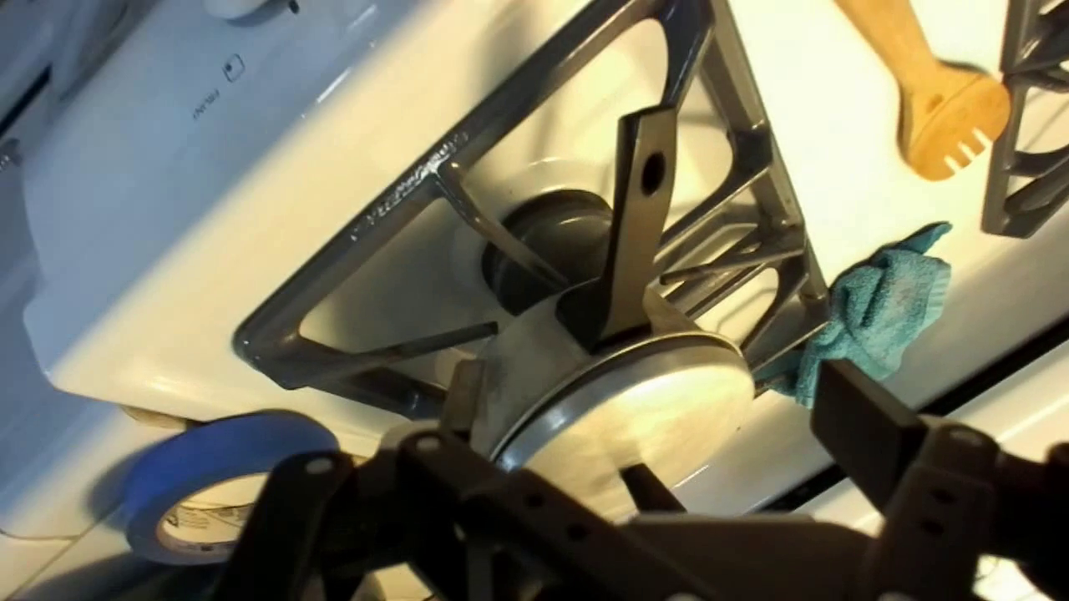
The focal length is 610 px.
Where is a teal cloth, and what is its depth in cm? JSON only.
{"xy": [889, 304], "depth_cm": 47.6}
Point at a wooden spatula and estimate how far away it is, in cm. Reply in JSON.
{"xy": [952, 118], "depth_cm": 37.8}
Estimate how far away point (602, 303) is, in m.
0.245
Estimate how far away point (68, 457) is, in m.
0.285
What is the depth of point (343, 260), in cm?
25.7
